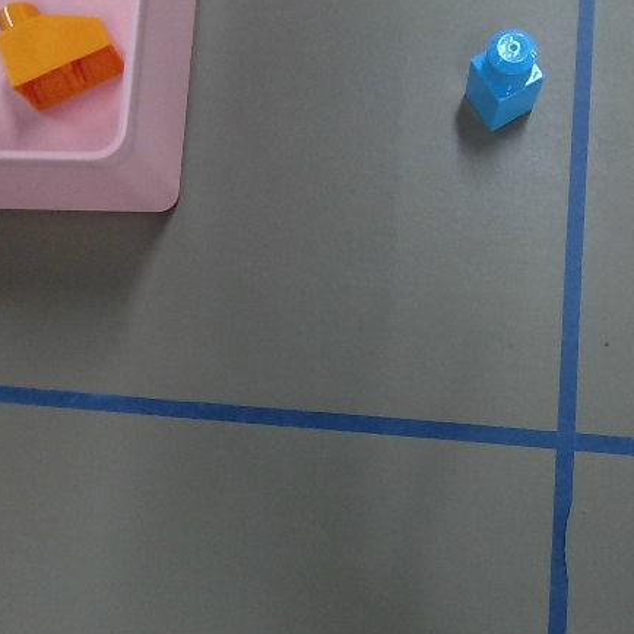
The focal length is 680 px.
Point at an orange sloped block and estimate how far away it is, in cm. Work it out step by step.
Pixel: (56, 56)
Edge pixels: (6, 66), (101, 21)
Apparent size = √((101 − 6)² + (66 − 21)²) = 105 px
Real size ≈ 6.1 cm
Distance from the camera = focal length × real size / apparent size = 680 × 6.1 / 105 = 39.5 cm
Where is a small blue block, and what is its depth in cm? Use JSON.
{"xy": [507, 78], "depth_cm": 37.1}
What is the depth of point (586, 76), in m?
0.419
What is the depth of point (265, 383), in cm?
39.1
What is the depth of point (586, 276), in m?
0.397
